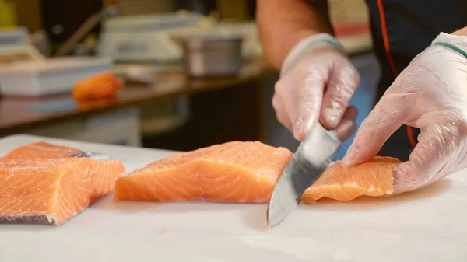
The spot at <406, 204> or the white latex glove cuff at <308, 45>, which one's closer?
spot at <406, 204>
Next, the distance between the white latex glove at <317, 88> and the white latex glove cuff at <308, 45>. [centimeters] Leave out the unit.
12.7
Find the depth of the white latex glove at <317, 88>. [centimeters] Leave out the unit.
99.8
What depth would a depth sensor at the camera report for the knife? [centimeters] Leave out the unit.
90.7
